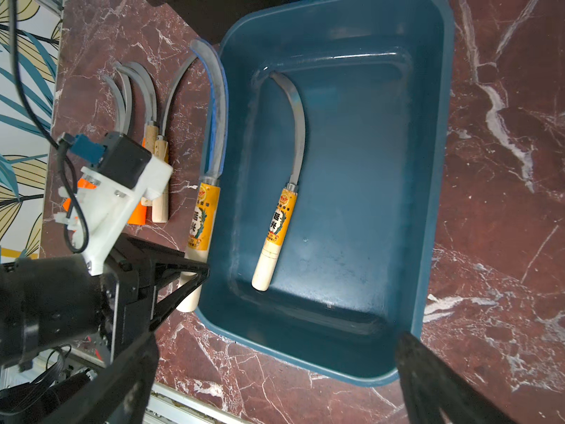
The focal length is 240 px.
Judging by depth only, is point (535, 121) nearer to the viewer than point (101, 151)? no
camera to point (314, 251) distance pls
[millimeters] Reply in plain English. Close to 309 mm.
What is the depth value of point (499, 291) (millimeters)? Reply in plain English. Its depth is about 251 mm.
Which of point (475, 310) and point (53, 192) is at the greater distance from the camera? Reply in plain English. Point (53, 192).
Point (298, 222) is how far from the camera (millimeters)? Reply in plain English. Somewhere near 317 mm.
